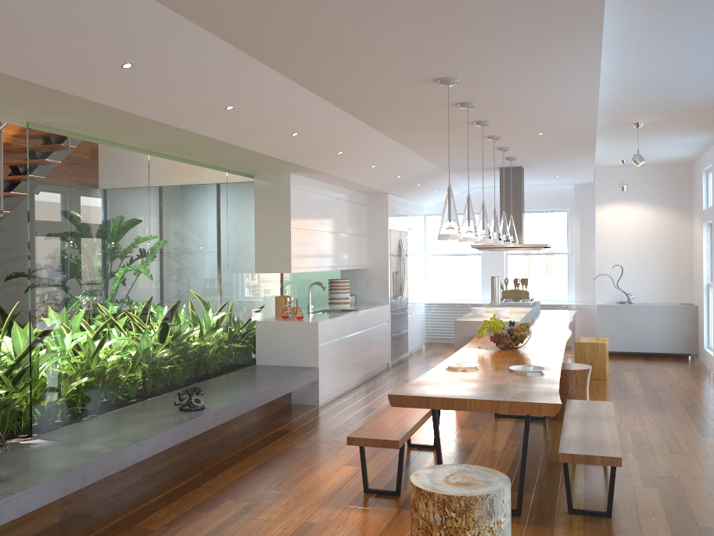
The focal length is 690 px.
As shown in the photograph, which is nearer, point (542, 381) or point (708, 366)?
point (542, 381)

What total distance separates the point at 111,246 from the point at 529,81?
3.03 meters

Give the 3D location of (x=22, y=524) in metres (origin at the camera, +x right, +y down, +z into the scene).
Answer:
(-1.73, 1.32, 3.60)

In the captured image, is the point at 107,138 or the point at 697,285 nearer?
the point at 107,138

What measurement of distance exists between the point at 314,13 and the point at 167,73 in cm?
96

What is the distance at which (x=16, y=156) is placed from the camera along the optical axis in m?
7.04

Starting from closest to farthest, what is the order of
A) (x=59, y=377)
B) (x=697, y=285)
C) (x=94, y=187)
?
(x=59, y=377) → (x=94, y=187) → (x=697, y=285)

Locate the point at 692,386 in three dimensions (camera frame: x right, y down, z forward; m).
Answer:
(3.64, 1.28, 7.51)

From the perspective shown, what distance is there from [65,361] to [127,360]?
2.06 feet

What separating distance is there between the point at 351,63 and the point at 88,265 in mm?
2228

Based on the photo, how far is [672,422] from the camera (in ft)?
19.3

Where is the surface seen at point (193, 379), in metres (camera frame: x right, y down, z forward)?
(-1.38, 0.94, 5.87)

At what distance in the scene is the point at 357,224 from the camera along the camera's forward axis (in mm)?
8733

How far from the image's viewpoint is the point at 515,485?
434 centimetres

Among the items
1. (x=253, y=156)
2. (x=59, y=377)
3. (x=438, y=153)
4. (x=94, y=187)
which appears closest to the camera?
(x=59, y=377)

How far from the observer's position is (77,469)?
11.7ft

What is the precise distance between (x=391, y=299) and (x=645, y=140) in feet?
11.9

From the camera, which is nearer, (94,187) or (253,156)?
(94,187)

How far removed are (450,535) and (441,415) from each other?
3285mm

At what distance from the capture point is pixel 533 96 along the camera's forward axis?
4.74 m

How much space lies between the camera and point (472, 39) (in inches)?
137

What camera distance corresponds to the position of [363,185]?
319 inches

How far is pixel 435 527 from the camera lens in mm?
3049
